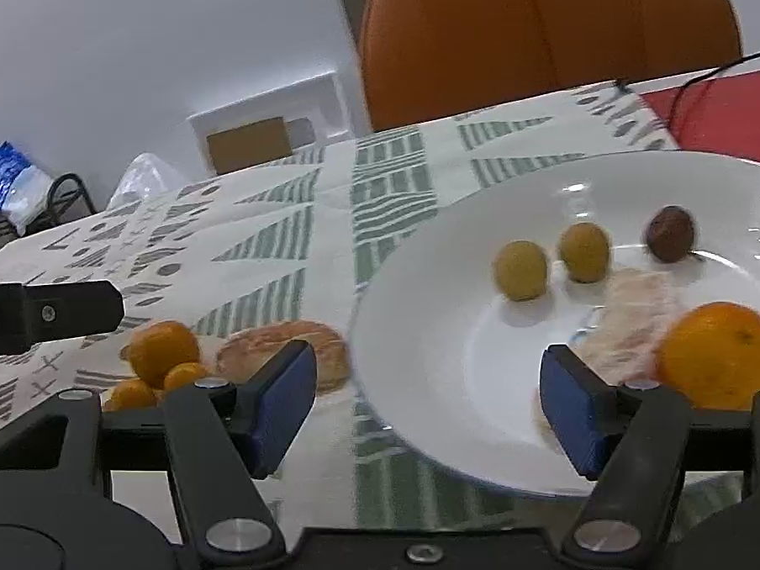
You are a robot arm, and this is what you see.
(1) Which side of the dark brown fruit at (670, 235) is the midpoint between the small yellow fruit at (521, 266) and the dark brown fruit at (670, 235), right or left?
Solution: left
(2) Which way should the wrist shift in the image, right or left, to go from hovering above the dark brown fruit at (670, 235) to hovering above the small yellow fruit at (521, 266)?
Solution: left
